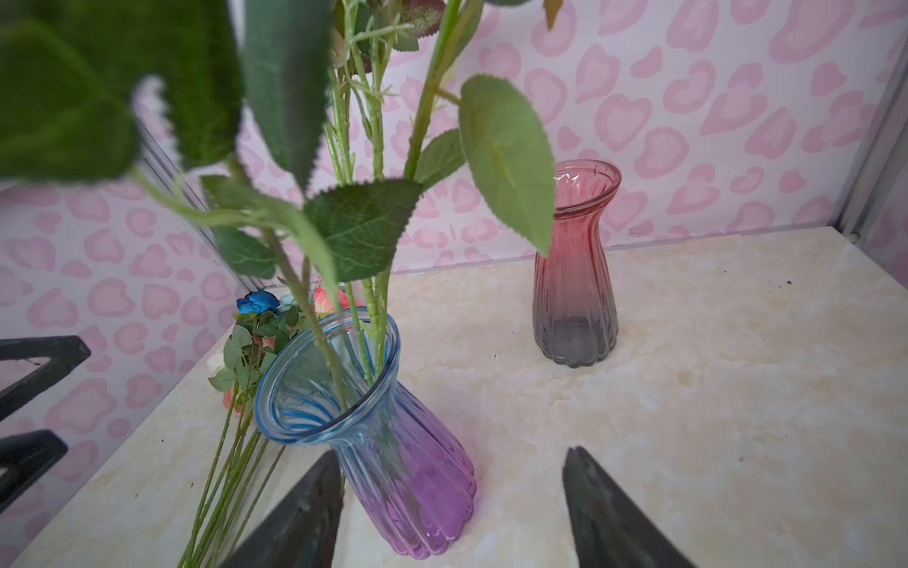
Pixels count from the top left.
Toward the purple vase near (405, 462): must the red vase near (575, 318) shift left or right in the frame?
Left.
Down or up in the picture: which way must the red vase near (575, 318) go to end up at the purple vase near (405, 462)?
Down.
Is the purple vase near (405, 462) at a smaller or larger distance from the camera than the red vase near (575, 318)? Say closer or farther.
Closer.
